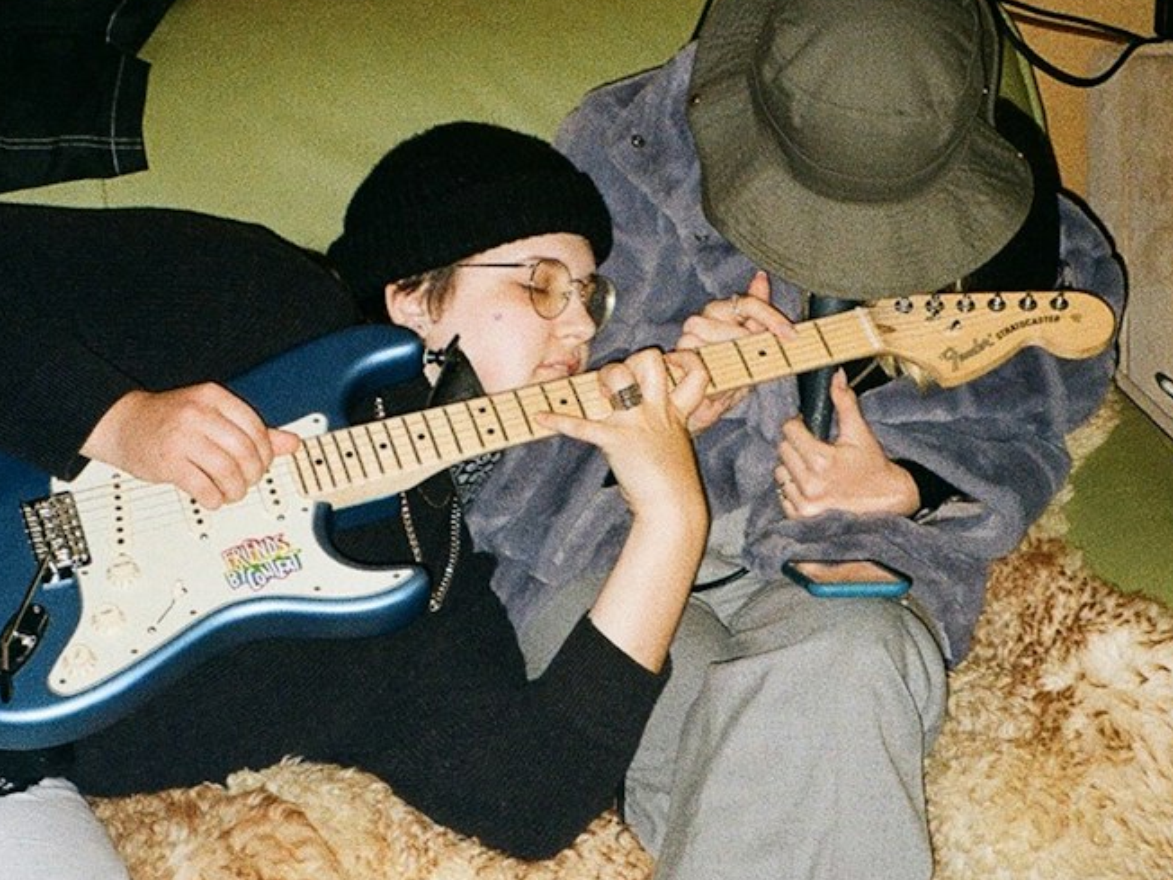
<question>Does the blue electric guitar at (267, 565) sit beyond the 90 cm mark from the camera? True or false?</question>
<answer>True.</answer>
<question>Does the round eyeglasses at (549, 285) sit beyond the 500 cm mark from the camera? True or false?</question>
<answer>False.</answer>
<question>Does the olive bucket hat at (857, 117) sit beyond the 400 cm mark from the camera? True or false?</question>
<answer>False.</answer>
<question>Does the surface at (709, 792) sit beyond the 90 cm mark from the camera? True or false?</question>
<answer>True.</answer>
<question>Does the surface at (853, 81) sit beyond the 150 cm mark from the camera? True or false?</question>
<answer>True.</answer>
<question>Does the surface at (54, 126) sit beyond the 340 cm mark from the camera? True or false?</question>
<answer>False.</answer>
